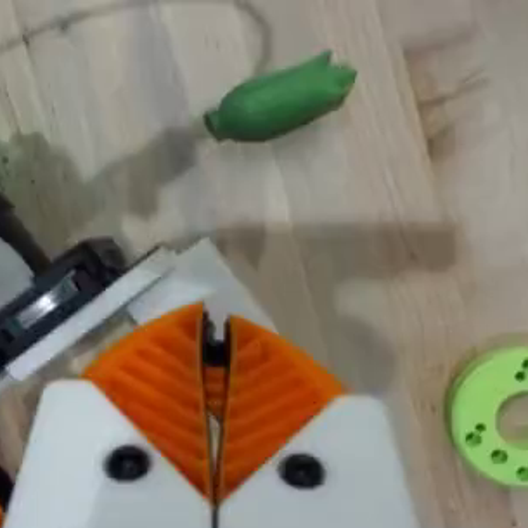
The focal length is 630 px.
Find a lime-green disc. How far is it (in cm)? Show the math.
Location: (513, 371)
Endpoints: (525, 347), (525, 485)
Apparent span = 485 - 347 = 138 px
True span: about 8.7 cm
Depth = focal length * true span / apparent span = 630 * 8.7 / 138 = 39.7 cm
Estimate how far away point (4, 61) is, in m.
0.414
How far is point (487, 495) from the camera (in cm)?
41.3
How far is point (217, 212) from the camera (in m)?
0.411
